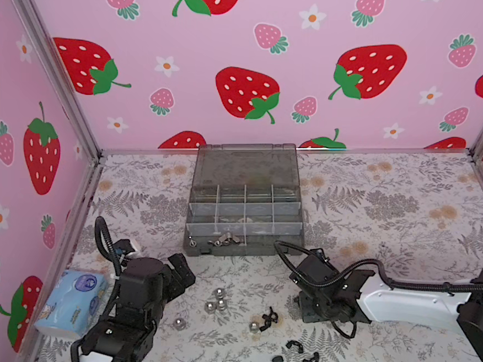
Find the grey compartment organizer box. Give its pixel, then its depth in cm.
(247, 201), 112.1 cm
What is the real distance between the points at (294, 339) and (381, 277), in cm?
33.4
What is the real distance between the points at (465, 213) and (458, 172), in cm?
15.5
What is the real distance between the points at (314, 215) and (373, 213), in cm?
16.0
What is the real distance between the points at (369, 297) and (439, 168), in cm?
72.1
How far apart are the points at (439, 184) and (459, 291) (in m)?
0.700
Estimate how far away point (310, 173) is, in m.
1.185
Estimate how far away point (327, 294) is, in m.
0.703
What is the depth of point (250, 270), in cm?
98.4
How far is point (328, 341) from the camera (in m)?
0.873
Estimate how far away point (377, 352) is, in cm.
85.8
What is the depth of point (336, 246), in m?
1.029
